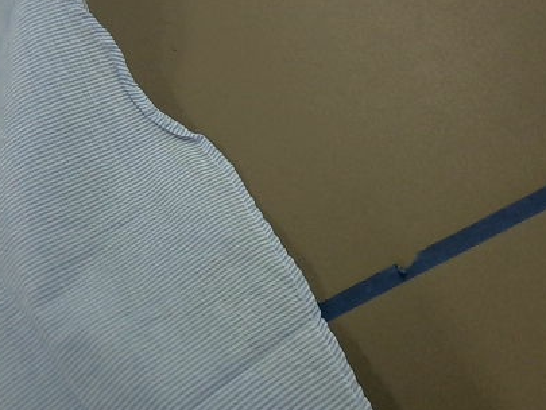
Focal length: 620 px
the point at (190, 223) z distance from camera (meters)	0.326
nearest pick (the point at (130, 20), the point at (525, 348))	point at (525, 348)
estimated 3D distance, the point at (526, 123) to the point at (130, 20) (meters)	0.249
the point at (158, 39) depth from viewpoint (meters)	0.388
